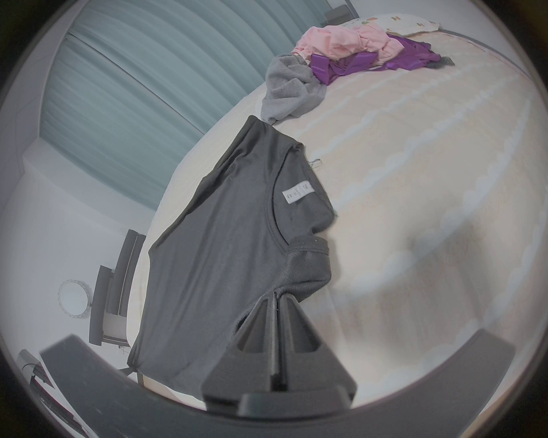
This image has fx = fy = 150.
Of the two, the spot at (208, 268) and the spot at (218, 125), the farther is the spot at (218, 125).
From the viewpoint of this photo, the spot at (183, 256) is 27 centimeters away.
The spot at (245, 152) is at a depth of 27 centimeters.
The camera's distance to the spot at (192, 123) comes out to 120 centimeters.
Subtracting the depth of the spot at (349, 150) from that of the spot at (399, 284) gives -7 centimeters.
